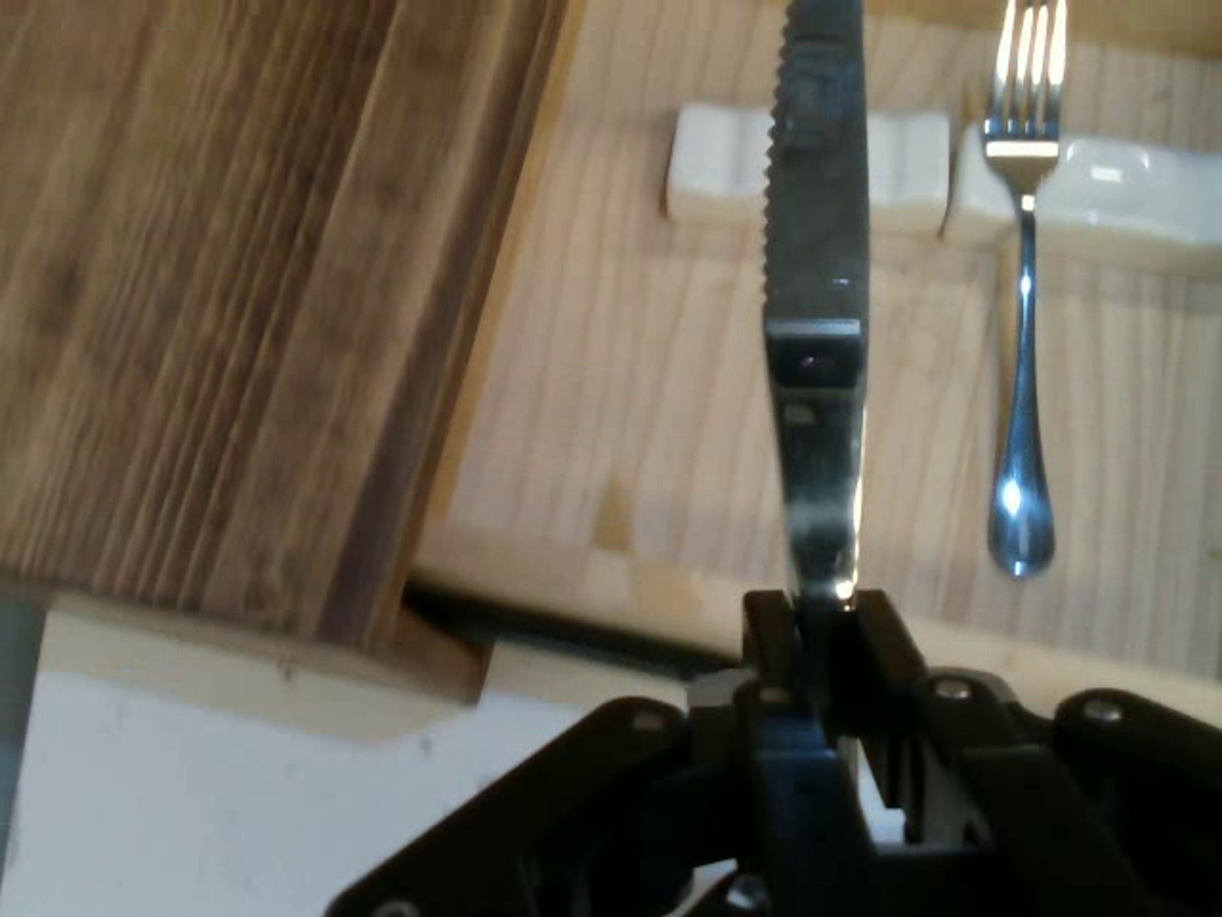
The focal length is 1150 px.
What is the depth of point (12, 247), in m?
0.355
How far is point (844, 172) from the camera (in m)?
0.139
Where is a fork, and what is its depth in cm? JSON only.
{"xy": [1020, 132], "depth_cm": 42.7}
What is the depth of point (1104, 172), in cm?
42.1
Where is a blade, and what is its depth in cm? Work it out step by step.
Location: (816, 230)
Endpoints: (766, 302), (867, 302)
Apparent size = 867 − 766 = 101 px
Actual size ≈ 1.2 cm
Depth = focal length × actual size ÷ apparent size = 1150 × 1.2 ÷ 101 = 13.7 cm
